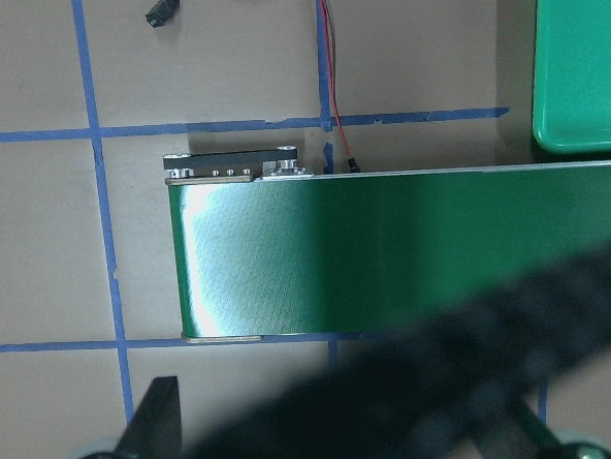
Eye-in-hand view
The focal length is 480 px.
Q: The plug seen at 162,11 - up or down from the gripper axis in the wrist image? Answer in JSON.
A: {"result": "up"}
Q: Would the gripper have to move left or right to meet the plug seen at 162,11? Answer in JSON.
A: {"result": "left"}
